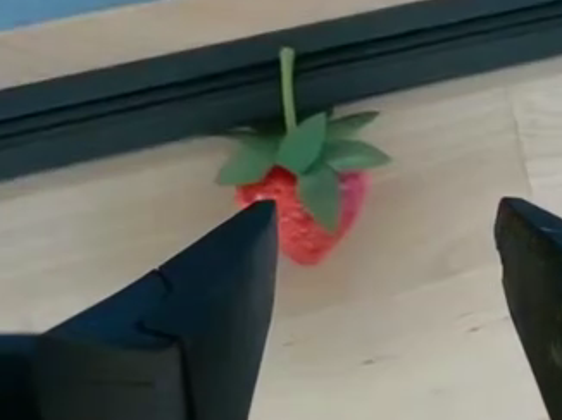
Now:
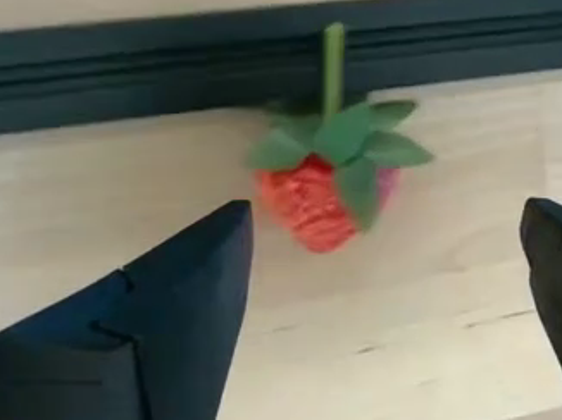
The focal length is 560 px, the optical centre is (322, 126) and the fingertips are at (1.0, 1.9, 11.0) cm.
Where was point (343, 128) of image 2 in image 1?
[302, 139]
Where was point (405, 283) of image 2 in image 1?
[401, 289]
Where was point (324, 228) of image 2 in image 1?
[300, 237]
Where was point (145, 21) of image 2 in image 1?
[123, 66]
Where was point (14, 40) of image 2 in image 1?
[12, 94]
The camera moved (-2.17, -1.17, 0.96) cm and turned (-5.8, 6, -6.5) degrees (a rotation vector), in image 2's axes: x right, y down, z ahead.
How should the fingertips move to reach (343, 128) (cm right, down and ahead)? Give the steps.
Match in image 1: (302, 139)
Lens distortion: small
Without the rotation = (302, 139) rotated by (5.8, -6, 6.5) degrees = (245, 76)
Parallax in x = 245 − 343 = -98 px
Pixels from centre = 245 − 322 = -77 px
Depth = (focal length × move right − pixels from centre × move ahead) / parallax = (560 × (-2.17) − (-77) × 0.96) / (-98) = (-1215.2 − (-73.92)) / (-98) = -1141.28 / (-98) = 11.6 cm
Right of the camera = (x − centre x) × depth / focal length = (343 − 322) × 11.6 / 560 = 0.4 cm
Down from the camera = (y − centre y) × depth / focal length = (128 − 126) × 11.6 / 560 = 0.0 cm
From the fingertips = (right, down, depth) − fingertips = (0.4, 0.0, 11.6) − (1.0, 1.9, 11.0) = (-0.6, -1.9, 0.6) cm
Between the fingers? maybe
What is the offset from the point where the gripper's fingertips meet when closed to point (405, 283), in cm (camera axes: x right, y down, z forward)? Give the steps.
Match in image 1: (401, 289)
Lens distortion: small
Without the rotation = (401, 289) rotated by (5.8, -6, 6.5) degrees = (326, 232)
Parallax in x = 326 − 405 = -79 px
Pixels from centre = 326 − 322 = 4 px
Depth = (focal length × move right − pixels from centre × move ahead) / parallax = (560 × (-2.17) − 4 × 0.96) / (-79) = (-1215.2 − 3.84) / (-79) = -1219.04 / (-79) = 15.4 cm
Right of the camera = (x − centre x) × depth / focal length = (405 − 322) × 15.4 / 560 = 2.3 cm
Down from the camera = (y − centre y) × depth / focal length = (283 − 126) × 15.4 / 560 = 4.3 cm
From the fingertips = (right, down, depth) − fingertips = (2.3, 4.3, 15.4) − (1.0, 1.9, 11.0) = (1.3, 2.4, 4.4) cm
Between the fingers? no
